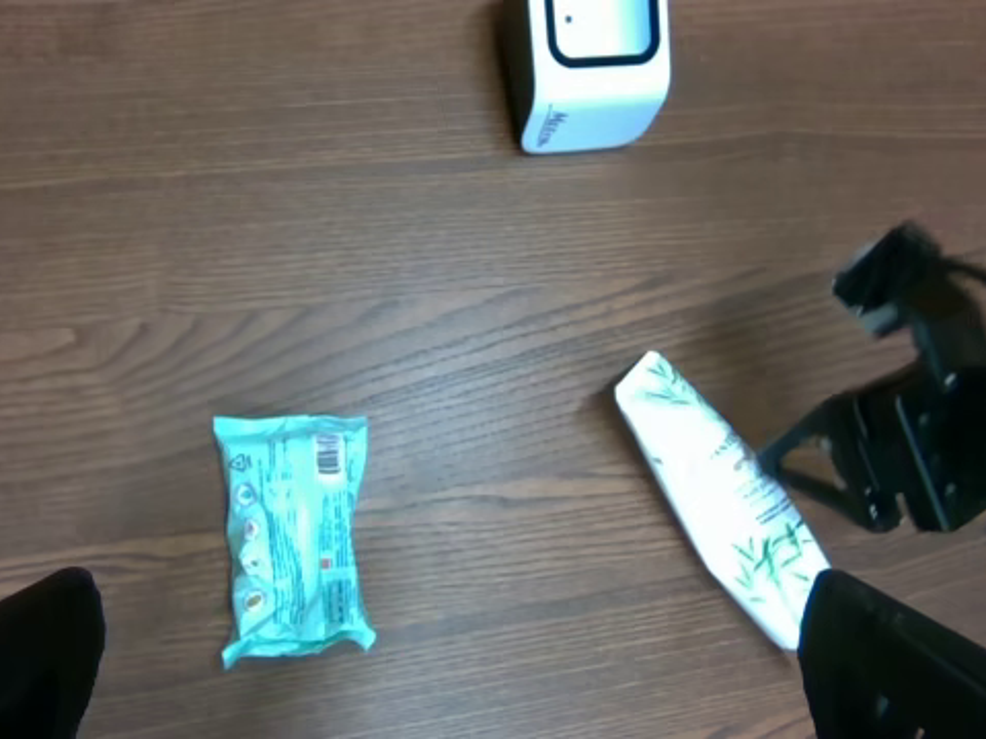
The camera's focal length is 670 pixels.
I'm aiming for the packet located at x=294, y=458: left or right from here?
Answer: left
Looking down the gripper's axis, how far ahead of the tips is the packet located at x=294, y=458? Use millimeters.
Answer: about 237 mm
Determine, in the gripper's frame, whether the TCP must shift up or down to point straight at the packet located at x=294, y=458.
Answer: down
